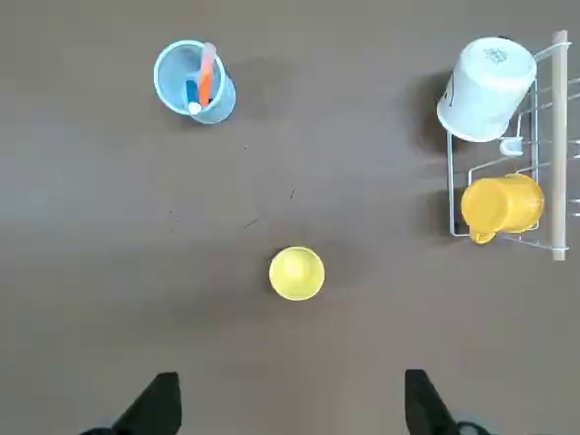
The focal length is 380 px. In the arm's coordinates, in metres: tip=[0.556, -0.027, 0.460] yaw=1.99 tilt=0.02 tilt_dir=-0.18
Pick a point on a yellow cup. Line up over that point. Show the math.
Yellow cup: at (496, 204)
Going straight down, the gripper lands at: (315, 235)
Gap right in the picture: about 0.214 m
Gap up in the picture: about 0.055 m
Picture right, in the arm's axes = (cos(yaw), sin(yaw)) = (cos(1.99), sin(1.99)) = (-0.407, 0.913)
Picture up, in the arm's axes = (-sin(yaw), cos(yaw)) = (-0.913, -0.407)
Move = gap right * picture right + gap up * picture up = 0.214 * (-0.407, 0.913) + 0.055 * (-0.913, -0.407) = (-0.137, 0.173) m
Target = tip + move = (0.556, -0.027) + (-0.137, 0.173) = (0.419, 0.146) m
Length of the move = sqrt((-0.137)^2 + 0.173^2) = 0.221 m
Lined up already (within 0.02 m)? 0.221 >= 0.02, so no
